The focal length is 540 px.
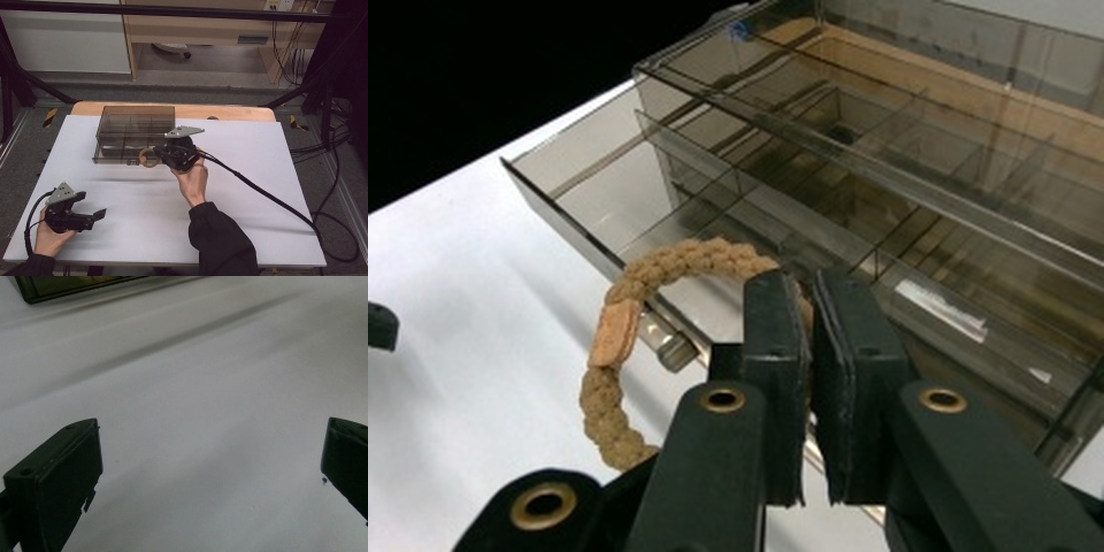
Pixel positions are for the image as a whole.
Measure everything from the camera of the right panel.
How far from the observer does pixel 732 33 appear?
0.911ft

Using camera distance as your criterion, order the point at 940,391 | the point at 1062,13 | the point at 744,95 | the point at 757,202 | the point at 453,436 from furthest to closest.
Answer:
the point at 1062,13 > the point at 744,95 > the point at 453,436 > the point at 757,202 > the point at 940,391

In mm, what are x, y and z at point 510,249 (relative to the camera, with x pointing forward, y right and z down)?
(344, -141, -16)

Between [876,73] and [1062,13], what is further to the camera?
[1062,13]

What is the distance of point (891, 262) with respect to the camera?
0.635 ft

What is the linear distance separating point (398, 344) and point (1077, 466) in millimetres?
338

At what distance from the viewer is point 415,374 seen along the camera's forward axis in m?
0.29

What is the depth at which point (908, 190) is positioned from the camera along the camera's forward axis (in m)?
0.17

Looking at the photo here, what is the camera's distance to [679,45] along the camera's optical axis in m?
0.27

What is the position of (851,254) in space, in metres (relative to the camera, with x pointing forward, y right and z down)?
(0.200, 0.043, -0.008)

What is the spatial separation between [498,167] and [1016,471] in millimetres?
419

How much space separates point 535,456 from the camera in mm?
248

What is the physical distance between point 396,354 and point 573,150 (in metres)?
0.16

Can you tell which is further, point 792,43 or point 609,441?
point 792,43

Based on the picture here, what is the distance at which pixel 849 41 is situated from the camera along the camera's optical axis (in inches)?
11.79

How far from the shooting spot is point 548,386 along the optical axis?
10.72 inches

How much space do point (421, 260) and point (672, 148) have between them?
0.649 feet

